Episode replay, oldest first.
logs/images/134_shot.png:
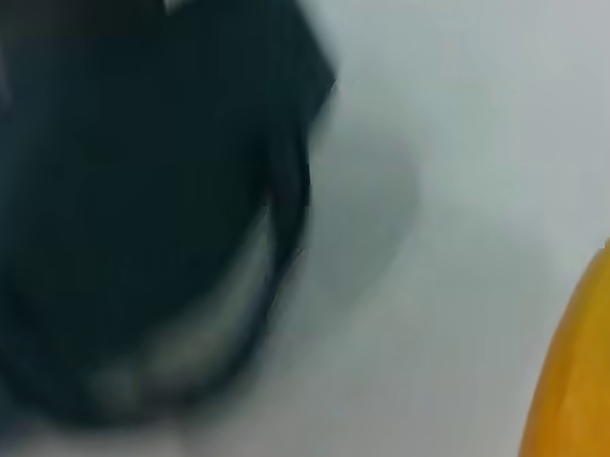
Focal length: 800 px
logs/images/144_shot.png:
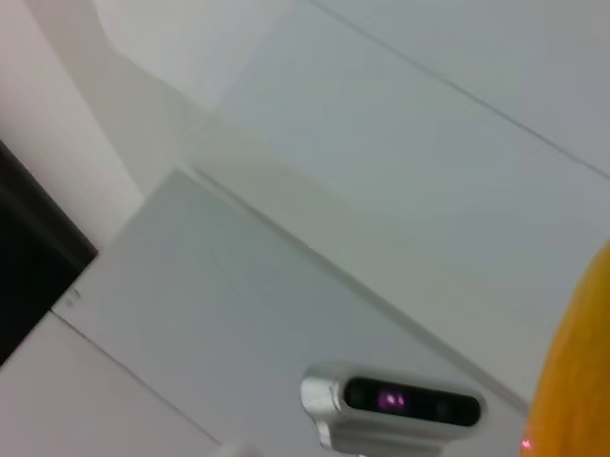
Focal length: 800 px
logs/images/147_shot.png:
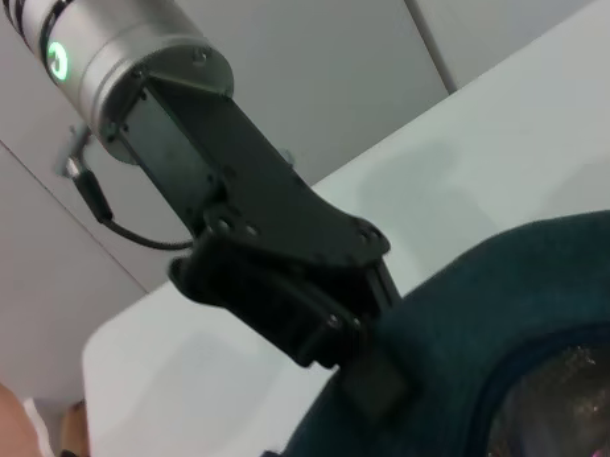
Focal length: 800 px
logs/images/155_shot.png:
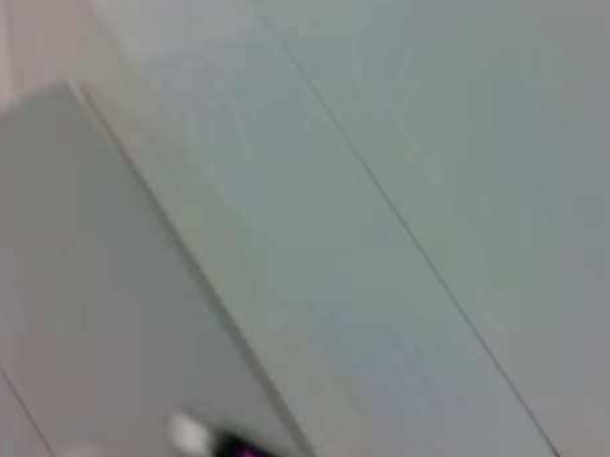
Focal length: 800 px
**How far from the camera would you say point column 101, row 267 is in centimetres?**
147.2 centimetres

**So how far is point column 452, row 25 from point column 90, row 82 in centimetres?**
98.9 centimetres

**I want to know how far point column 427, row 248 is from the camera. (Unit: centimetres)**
72.9 centimetres

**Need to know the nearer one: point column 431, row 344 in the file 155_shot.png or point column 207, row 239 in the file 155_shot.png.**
point column 431, row 344 in the file 155_shot.png

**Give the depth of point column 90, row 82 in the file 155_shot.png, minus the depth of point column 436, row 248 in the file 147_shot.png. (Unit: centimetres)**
83.0 centimetres

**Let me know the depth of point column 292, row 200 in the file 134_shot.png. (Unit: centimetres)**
29.4 centimetres

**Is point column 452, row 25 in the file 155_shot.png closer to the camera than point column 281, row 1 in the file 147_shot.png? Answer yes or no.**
yes

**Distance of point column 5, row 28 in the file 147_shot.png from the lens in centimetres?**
130.1 centimetres

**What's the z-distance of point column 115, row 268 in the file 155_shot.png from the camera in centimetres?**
147.4 centimetres

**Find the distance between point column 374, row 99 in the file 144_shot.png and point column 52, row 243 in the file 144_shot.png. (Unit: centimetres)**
281.3 centimetres

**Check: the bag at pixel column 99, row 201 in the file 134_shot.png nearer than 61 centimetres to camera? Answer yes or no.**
yes

